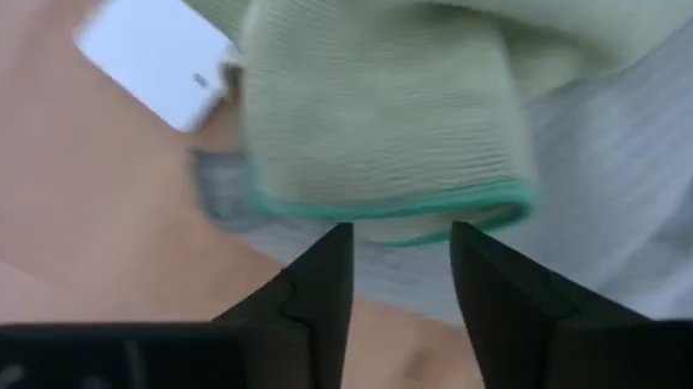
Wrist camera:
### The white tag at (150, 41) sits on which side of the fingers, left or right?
Horizontally, the white tag at (150, 41) is offset from the gripper to the left.

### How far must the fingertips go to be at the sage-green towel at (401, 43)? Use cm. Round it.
The gap from the gripper tips to the sage-green towel at (401, 43) is around 6 centimetres.

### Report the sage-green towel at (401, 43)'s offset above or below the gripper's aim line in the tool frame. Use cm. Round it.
In the tool frame, the vertical correction needed to align with the sage-green towel at (401, 43) is 5 centimetres up.

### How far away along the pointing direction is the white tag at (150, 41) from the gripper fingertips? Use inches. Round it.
The forward distance from the fingertips along the approach axis to the white tag at (150, 41) is 2 inches.

